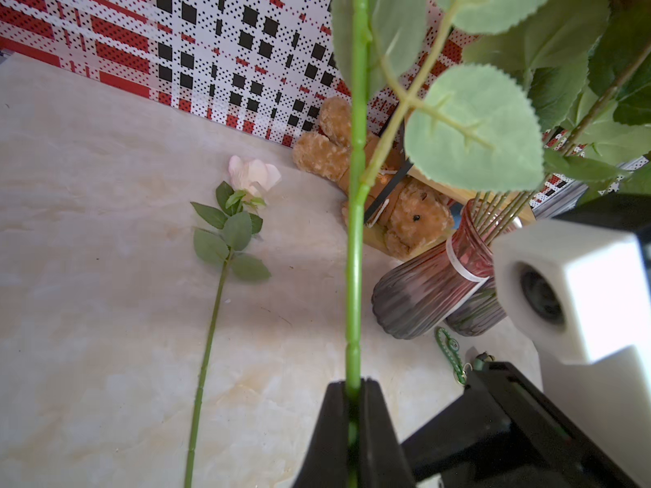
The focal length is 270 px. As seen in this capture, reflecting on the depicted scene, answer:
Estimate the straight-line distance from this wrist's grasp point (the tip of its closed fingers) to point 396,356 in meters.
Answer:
0.352

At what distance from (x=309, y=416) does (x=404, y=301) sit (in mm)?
181

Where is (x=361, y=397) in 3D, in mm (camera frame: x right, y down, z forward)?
(11, 44, 83)

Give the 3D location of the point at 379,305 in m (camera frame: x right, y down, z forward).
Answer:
(0.086, 0.090, 0.421)

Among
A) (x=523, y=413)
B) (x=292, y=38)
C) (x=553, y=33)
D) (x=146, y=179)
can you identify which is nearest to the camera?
(x=523, y=413)

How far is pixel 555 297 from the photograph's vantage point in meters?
0.073

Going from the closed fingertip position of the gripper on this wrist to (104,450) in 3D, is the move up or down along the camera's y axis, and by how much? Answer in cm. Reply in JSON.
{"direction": "down", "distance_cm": 11.6}

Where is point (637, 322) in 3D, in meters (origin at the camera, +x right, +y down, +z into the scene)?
(0.077, 0.018, 0.061)

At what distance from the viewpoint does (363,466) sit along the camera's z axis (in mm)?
61

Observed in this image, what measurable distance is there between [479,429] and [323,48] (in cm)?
52.2

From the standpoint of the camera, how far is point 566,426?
0.096 metres

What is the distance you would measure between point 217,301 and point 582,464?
1.124 ft

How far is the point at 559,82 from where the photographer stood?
17.9 cm

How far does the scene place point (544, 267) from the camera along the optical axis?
0.070 meters

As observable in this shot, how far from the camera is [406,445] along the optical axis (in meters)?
0.107

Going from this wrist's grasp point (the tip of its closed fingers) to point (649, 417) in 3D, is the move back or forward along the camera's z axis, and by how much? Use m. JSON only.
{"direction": "back", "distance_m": 0.030}

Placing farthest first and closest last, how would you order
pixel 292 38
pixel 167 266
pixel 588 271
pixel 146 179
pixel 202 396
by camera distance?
1. pixel 292 38
2. pixel 146 179
3. pixel 167 266
4. pixel 202 396
5. pixel 588 271

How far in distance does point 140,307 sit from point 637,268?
384 mm

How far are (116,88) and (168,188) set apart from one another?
7.88 inches

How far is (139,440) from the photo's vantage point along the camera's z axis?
266mm

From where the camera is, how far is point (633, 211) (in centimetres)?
6.6

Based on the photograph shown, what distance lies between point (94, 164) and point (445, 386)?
0.580m

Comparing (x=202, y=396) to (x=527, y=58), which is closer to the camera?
(x=527, y=58)

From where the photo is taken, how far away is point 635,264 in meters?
0.058

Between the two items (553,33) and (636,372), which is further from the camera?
(553,33)

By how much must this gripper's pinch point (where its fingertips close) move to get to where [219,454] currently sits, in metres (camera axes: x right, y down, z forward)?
(-0.112, 0.143, 0.185)

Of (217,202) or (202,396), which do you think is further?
(217,202)
